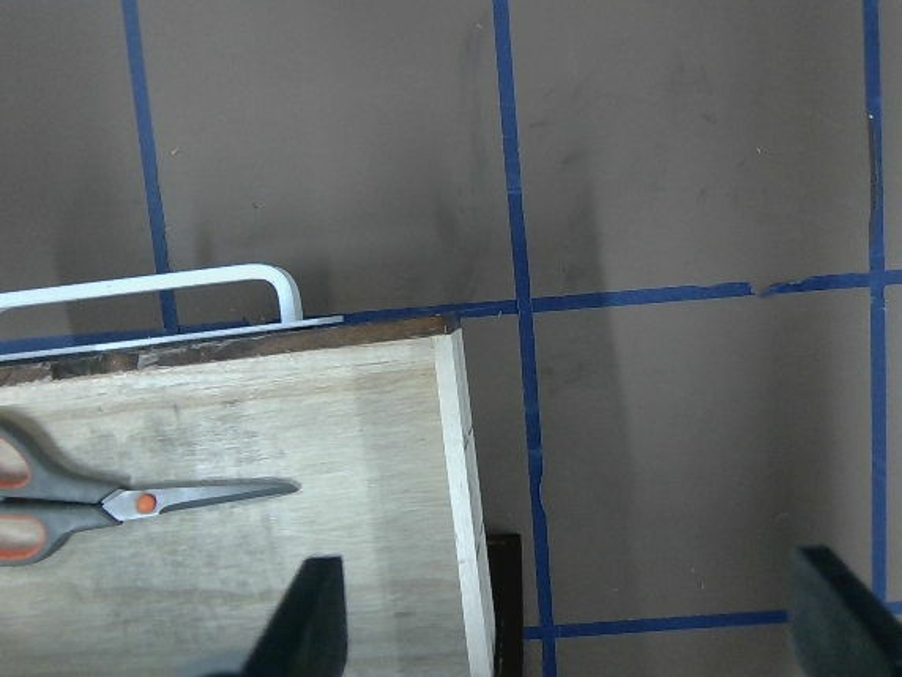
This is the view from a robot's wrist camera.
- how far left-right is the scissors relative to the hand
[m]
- 0.265 m left.
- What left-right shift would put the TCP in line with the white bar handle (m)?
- 0.121 m left.
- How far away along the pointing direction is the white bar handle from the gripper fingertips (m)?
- ~0.207 m.
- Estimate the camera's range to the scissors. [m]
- ~0.400 m.
